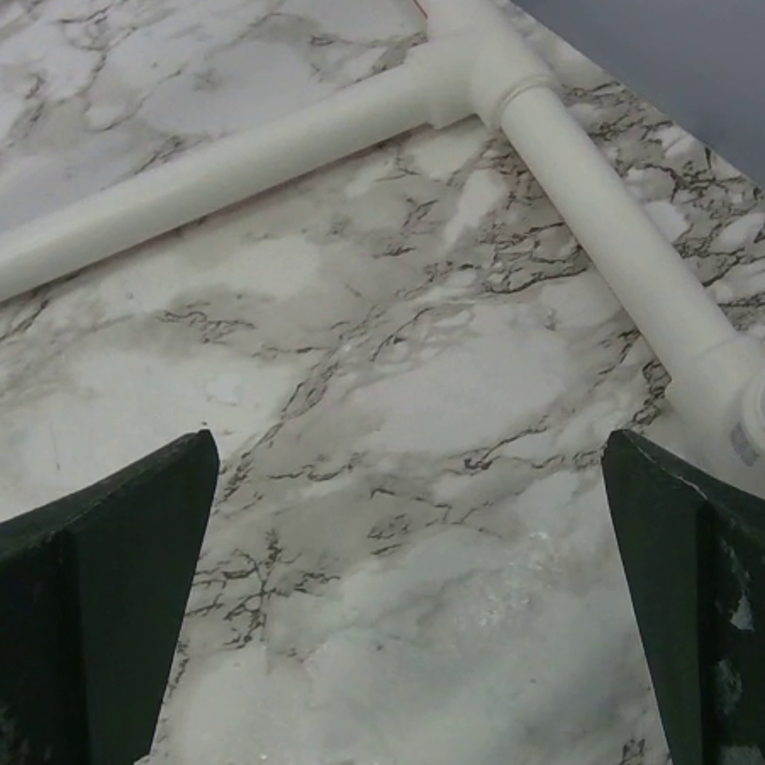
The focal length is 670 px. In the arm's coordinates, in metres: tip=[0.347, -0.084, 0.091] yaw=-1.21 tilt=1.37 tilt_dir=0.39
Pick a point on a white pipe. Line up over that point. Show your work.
White pipe: pixel (380, 107)
Spot straight below the gripper: (448, 536)
Offset right in the image ≈ -0.022 m
Offset up in the image ≈ 0.170 m
Image right, in the arm's axes = (cos(yaw), sin(yaw)) = (cos(-1.21), sin(-1.21)) = (0.353, -0.936)
Image up, in the arm's axes = (-sin(yaw), cos(yaw)) = (0.936, 0.353)
Move = offset right · image right + offset up · image up = -0.022 · (0.353, -0.936) + 0.170 · (0.936, 0.353) = (0.151, 0.081) m
Target = tip + move = (0.347, -0.084) + (0.151, 0.081) = (0.498, -0.003) m
Distance to move = √(0.151² + 0.081²) = 0.171 m
Already lined up (within 0.02 m)? 0.171 ≥ 0.02, so no
